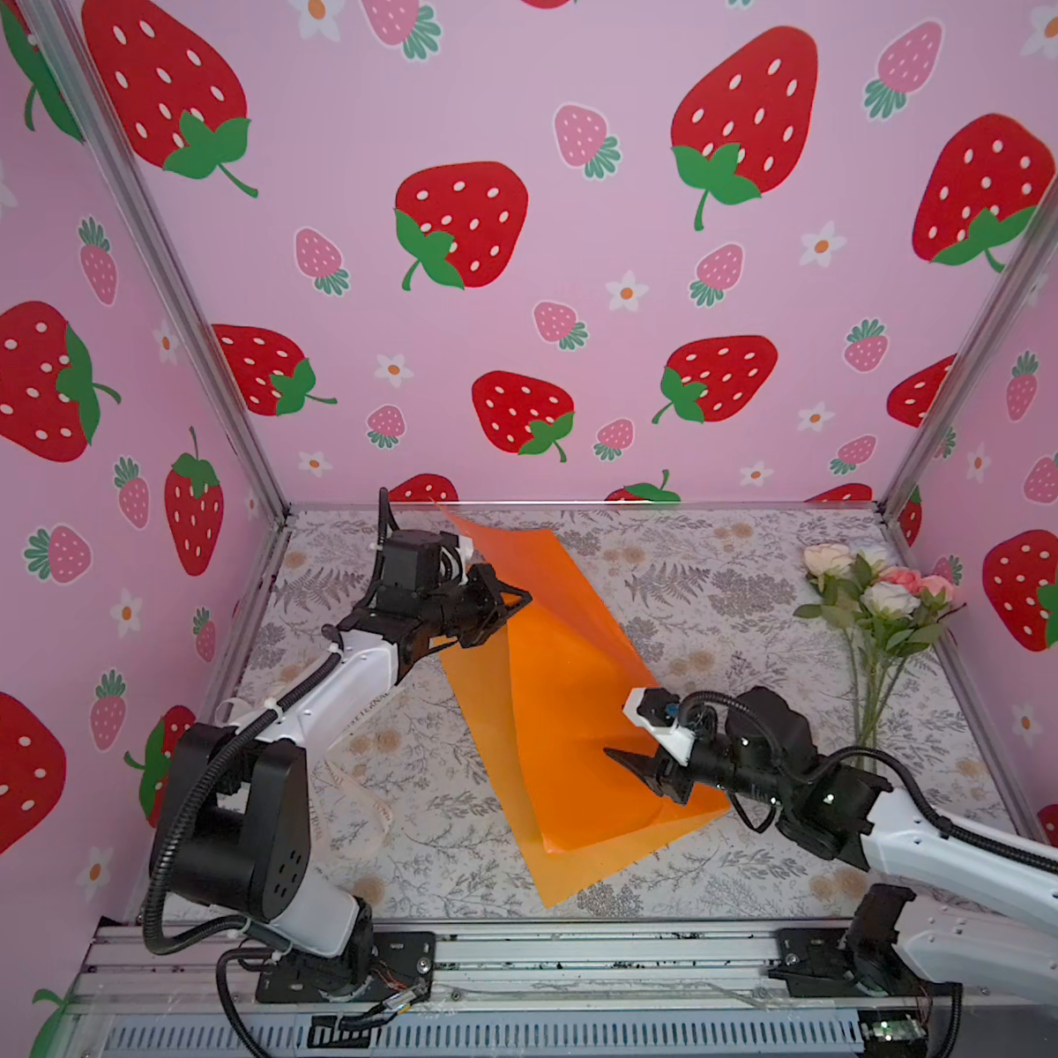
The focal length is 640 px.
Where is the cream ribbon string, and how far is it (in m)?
(390, 813), 0.861 m
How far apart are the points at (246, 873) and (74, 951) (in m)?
0.54
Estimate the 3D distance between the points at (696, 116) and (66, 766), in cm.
106.8
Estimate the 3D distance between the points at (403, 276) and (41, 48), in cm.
43.7
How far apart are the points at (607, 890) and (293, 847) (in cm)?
47.5
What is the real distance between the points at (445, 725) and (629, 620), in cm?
34.1
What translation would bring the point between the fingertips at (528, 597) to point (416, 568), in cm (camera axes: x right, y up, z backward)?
-11.6, 3.9, 17.1
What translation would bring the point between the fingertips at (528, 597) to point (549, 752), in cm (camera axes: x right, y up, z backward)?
2.9, -22.4, -4.7
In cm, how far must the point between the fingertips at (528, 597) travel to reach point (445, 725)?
24.3
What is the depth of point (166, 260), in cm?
87.8
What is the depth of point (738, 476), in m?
1.24
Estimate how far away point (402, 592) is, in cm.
70.2
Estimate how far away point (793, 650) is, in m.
1.04
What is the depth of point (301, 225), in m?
0.89
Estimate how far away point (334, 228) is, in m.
0.89
